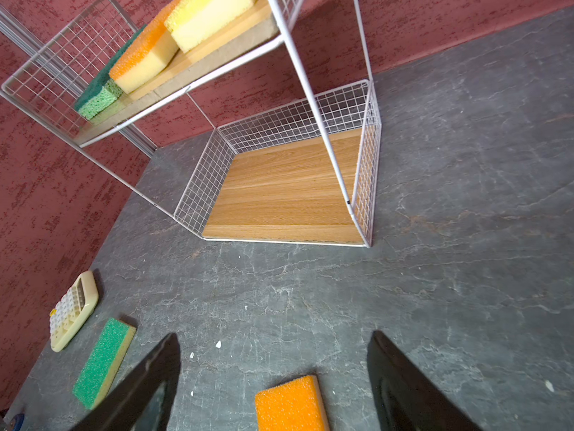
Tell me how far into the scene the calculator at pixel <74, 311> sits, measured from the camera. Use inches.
About 19.5 in.

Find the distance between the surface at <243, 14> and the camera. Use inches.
About 5.8 in.

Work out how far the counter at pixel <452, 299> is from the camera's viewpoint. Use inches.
About 9.8 in.

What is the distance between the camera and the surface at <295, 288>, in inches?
About 12.8 in.

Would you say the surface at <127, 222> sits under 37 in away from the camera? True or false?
True.

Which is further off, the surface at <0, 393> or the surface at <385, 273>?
The surface at <0, 393>.

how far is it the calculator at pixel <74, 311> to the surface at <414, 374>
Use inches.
About 26.4 in.

